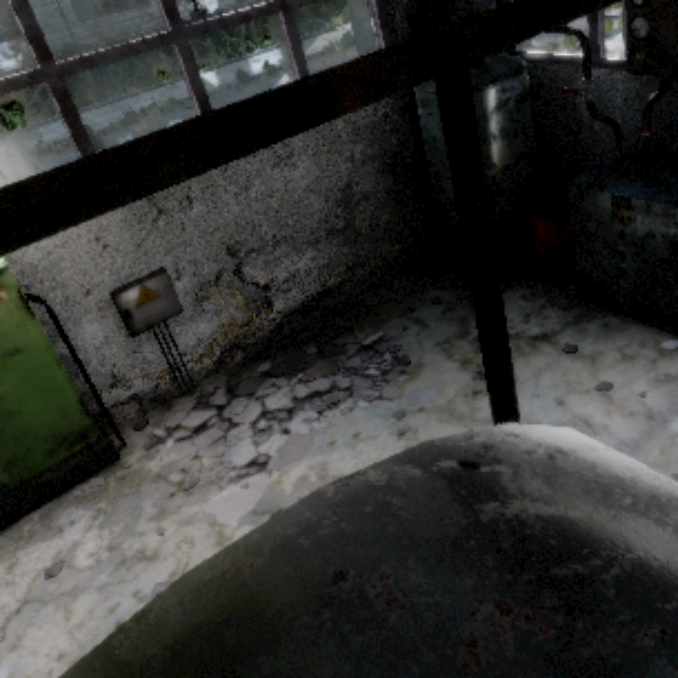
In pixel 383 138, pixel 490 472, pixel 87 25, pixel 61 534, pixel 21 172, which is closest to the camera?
pixel 490 472

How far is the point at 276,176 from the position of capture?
8763mm

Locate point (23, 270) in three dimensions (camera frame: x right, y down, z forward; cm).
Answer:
(-302, -72, 761)

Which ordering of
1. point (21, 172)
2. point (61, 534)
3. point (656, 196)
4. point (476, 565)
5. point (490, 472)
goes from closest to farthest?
point (476, 565) → point (490, 472) → point (656, 196) → point (61, 534) → point (21, 172)

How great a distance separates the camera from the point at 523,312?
8677 millimetres

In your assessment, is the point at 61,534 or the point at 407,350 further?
the point at 407,350

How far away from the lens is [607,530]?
1.69 meters

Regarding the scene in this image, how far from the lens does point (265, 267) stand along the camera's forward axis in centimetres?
913

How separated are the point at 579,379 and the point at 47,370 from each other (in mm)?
5402

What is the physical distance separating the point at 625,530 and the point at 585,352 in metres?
6.41

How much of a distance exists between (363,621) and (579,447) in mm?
1038

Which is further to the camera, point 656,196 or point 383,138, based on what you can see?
point 383,138

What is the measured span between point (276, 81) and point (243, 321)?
15034 mm

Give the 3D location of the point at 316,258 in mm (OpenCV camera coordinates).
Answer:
(-228, -1084, 9515)

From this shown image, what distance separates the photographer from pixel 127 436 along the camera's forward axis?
8.68 metres

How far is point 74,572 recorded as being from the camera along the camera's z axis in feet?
23.5

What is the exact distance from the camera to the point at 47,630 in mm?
6703

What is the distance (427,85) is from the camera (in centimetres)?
827

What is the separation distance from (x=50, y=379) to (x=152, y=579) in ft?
7.43

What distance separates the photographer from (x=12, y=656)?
658 cm

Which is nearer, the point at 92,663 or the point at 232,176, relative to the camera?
the point at 92,663

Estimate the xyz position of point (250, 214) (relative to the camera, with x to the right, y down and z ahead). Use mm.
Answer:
(-999, -1523, 8751)

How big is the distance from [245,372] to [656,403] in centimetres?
490
